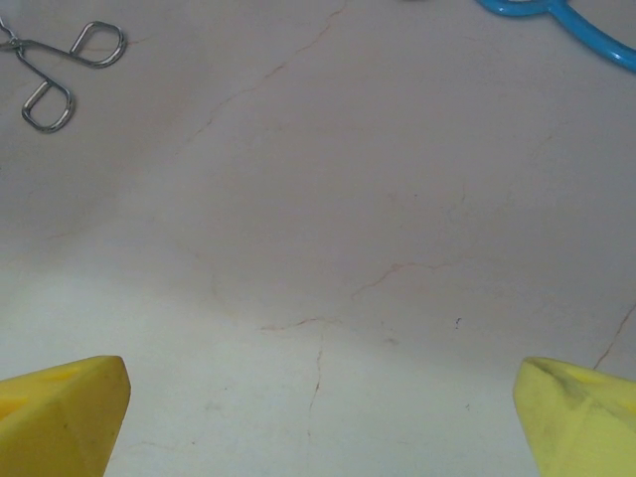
Which way, and how far, should the hand shift sideways to be centered on the forceps at (18,44)? Measure in cm.
Answer: left 26.5
I want to know how far the forceps at (18,44) is from the camera. Measure in cm. Just the number.
Answer: 33.9
